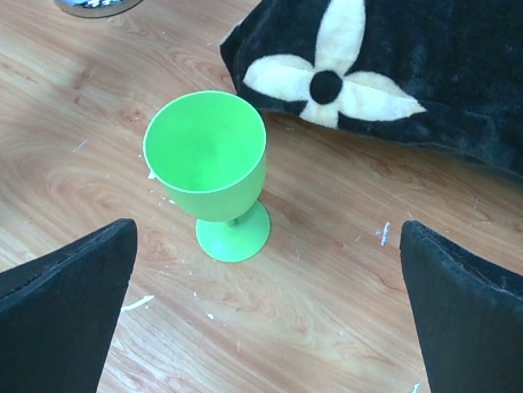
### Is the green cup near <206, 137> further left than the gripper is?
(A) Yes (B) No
(A)

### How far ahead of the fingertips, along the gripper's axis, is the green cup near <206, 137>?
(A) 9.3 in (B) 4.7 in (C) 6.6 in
(C)

